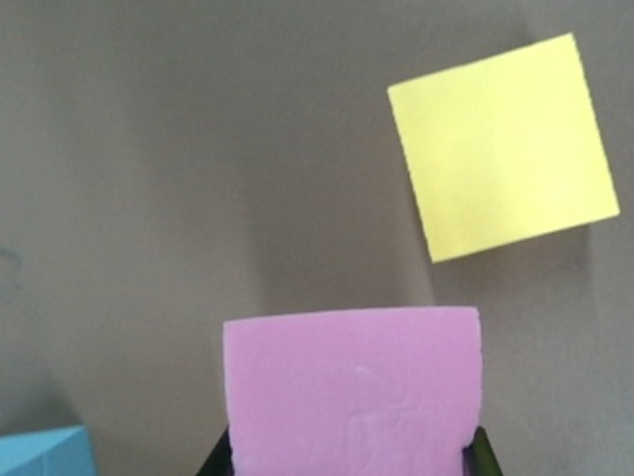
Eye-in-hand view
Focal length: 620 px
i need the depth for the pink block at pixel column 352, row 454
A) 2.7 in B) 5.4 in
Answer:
B)
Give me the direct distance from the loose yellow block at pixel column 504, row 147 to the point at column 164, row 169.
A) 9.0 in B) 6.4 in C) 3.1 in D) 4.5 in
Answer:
B)
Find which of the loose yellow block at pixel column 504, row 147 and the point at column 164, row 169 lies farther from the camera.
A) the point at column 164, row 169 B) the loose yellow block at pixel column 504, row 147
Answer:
A)
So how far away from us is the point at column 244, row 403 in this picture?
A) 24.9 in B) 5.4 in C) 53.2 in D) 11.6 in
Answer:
B)
